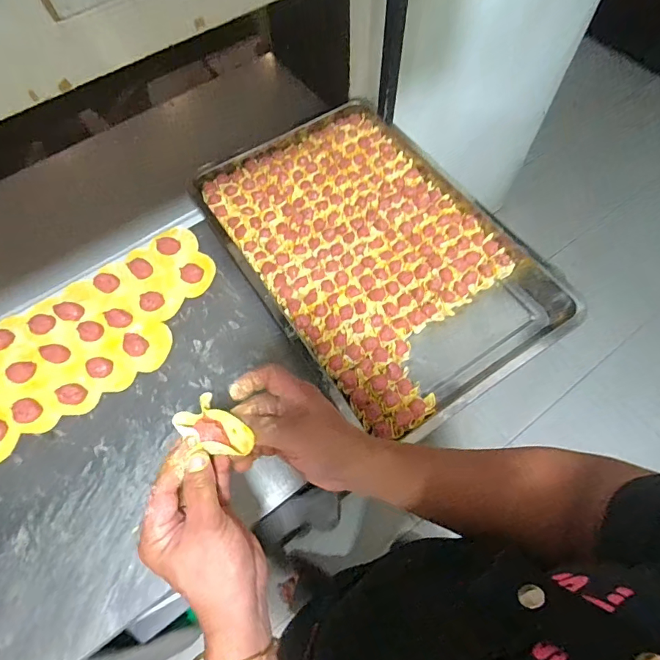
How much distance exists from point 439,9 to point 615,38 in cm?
67.5

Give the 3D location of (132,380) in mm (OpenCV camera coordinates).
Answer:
(-296, 75, 636)

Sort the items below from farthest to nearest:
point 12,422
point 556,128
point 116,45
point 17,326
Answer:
point 556,128, point 17,326, point 12,422, point 116,45

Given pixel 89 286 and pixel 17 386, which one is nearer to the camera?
pixel 17 386

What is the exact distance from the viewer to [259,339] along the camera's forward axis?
0.659 metres

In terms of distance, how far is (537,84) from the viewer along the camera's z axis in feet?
3.993

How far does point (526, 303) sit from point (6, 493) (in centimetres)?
79.3

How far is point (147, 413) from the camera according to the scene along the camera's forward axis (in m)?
0.616

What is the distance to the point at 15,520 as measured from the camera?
1.811 ft

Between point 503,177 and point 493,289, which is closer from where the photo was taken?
point 493,289

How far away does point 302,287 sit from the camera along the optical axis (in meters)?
0.661

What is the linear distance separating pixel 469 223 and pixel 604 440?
4.377 ft

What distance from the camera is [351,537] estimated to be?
49.99 inches

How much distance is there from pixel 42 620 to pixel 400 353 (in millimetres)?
551

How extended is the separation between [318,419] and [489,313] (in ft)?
1.362

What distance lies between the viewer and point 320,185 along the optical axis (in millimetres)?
749

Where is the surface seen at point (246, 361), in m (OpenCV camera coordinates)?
(-0.127, 0.048, 0.642)

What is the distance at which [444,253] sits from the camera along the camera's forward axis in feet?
2.237

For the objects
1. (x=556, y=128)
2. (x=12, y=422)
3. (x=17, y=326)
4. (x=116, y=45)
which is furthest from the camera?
(x=556, y=128)

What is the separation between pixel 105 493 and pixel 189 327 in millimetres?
258

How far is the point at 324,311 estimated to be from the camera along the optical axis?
64.3 cm

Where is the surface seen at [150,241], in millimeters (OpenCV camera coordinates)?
(-310, -153, 734)
